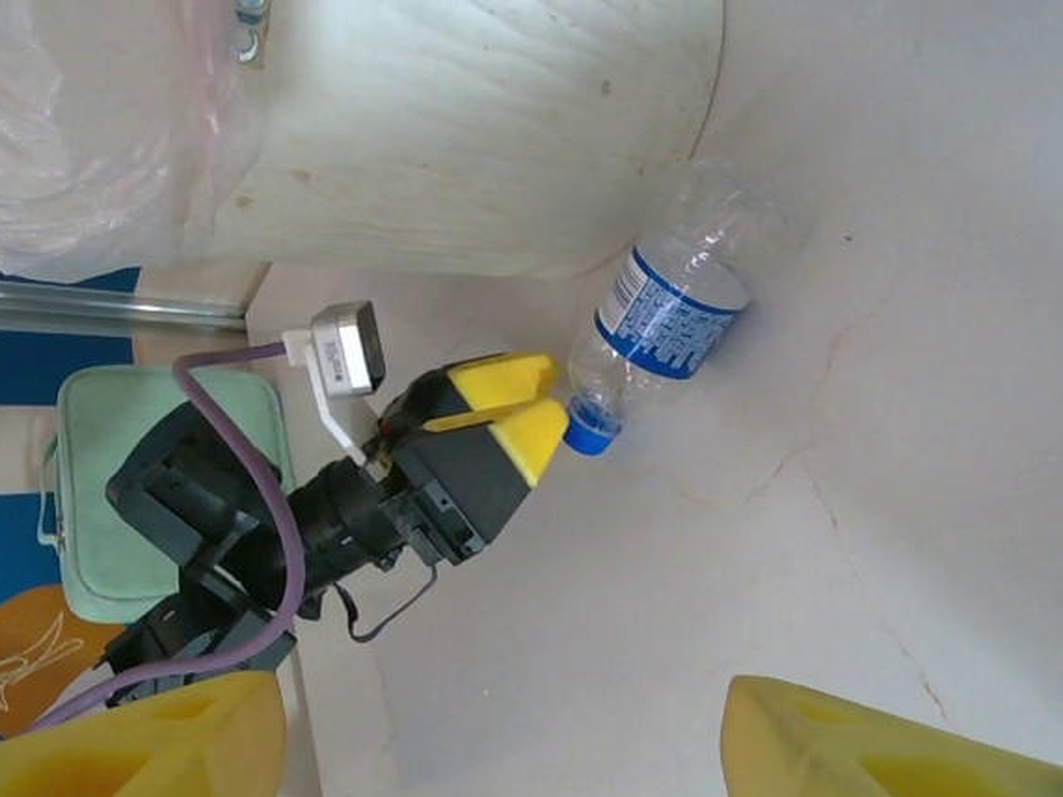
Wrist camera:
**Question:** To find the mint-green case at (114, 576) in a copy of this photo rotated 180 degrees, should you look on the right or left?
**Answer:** right

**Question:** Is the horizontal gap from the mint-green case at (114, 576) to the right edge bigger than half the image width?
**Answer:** yes

